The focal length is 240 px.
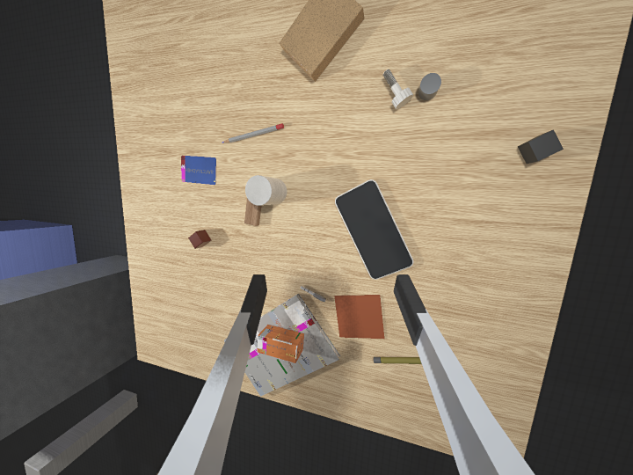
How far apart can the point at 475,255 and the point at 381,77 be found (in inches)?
12.38

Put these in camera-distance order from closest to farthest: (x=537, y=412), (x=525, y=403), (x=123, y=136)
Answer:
(x=525, y=403), (x=123, y=136), (x=537, y=412)

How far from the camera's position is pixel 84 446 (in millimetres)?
1374

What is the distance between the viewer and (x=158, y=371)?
5.105ft

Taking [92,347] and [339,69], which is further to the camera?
[92,347]

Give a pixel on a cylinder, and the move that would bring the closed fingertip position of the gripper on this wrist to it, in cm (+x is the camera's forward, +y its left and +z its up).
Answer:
(265, 190), offset (26.7, 9.0, 10.0)

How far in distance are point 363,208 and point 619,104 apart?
101.1 cm

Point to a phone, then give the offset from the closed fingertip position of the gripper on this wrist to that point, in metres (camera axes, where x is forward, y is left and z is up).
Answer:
(374, 230), offset (0.282, -0.091, 0.036)

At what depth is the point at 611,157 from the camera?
77.7 centimetres

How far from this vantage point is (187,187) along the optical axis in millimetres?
509

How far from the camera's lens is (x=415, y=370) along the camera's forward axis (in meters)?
0.43

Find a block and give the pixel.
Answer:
(252, 214)

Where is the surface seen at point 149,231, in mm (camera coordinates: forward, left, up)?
(558, 390, 13)

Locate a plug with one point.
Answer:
(314, 294)

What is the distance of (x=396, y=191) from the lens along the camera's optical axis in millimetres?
393

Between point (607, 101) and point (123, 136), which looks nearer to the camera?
point (607, 101)

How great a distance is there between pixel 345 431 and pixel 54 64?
2.61m

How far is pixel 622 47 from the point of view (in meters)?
0.29

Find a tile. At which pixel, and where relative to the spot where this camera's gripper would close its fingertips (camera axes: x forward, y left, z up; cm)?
(360, 316), offset (32.0, -7.4, -12.3)

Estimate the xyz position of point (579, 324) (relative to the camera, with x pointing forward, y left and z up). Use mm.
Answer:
(873, -963, -317)

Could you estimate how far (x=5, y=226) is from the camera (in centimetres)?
141.4

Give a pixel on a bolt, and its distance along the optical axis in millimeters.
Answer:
(396,91), 353 millimeters

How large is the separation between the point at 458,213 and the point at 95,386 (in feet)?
8.55
